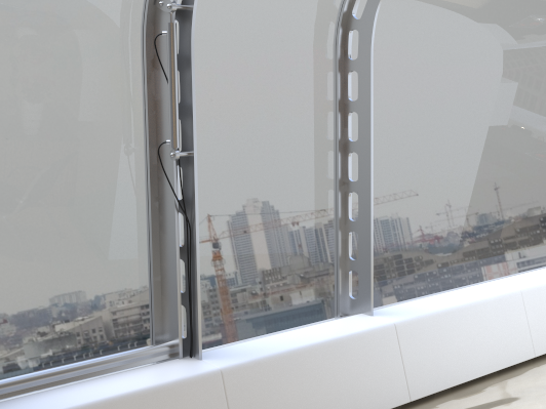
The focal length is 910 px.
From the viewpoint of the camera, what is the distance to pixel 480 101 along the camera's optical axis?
776 centimetres

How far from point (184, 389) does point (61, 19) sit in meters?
2.24

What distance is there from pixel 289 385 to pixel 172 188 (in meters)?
1.48

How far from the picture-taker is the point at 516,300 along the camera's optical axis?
24.4 ft

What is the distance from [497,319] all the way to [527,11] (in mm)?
2743

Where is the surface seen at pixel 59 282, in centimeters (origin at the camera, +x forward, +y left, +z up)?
(543, 125, -46)

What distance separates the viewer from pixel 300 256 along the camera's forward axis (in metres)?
6.61

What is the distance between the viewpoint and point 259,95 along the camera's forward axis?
623 cm

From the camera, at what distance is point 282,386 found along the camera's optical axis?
5.82 metres

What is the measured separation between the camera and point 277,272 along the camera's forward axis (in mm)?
6482

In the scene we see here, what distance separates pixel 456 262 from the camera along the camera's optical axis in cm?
775

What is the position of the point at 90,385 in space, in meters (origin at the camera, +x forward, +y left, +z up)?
(5.28, 1.04, -1.04)

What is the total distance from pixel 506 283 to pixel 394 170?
150 centimetres

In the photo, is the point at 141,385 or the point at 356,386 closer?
the point at 141,385

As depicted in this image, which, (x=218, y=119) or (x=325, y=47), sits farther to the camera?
(x=325, y=47)

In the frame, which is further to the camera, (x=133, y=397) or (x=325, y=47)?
(x=325, y=47)

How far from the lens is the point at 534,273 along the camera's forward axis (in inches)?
317

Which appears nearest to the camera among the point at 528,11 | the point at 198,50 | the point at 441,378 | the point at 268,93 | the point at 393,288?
the point at 198,50

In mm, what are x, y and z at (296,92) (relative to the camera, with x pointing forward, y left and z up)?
(6438, -166, 791)

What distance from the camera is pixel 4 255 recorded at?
5208 mm

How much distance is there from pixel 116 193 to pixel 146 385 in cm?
118

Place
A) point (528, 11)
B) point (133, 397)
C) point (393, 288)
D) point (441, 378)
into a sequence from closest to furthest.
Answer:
point (133, 397) → point (441, 378) → point (393, 288) → point (528, 11)

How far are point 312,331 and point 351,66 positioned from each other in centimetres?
194
